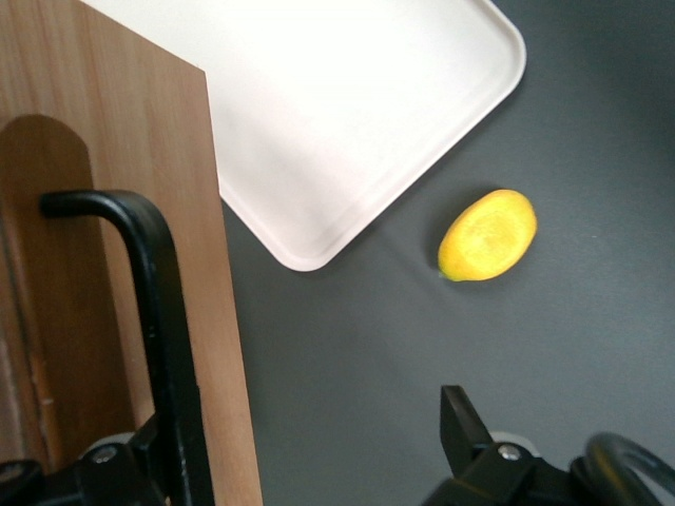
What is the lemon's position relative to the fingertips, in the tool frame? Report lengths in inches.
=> right: 4.8, up: 1.8, forward: 6.5
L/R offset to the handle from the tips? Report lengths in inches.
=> left: 1.5
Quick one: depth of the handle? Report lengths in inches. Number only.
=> 4.3
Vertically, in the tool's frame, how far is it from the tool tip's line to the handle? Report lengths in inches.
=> up: 1.6
